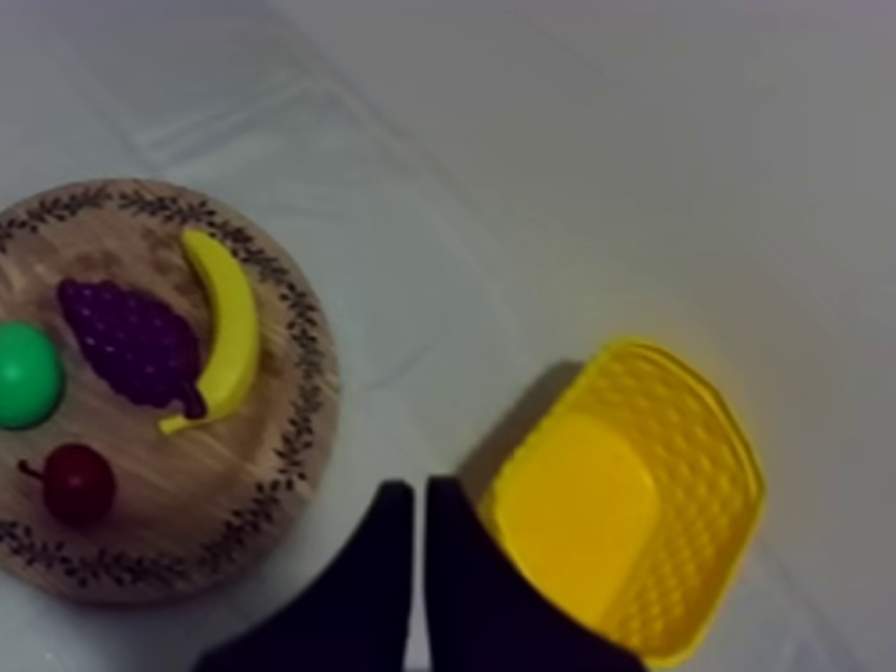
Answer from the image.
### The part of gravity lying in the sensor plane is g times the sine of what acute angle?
36 degrees

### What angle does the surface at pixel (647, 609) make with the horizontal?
79 degrees

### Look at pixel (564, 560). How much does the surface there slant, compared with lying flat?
1 degree

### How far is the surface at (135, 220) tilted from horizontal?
8 degrees

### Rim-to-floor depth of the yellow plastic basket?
9.7cm

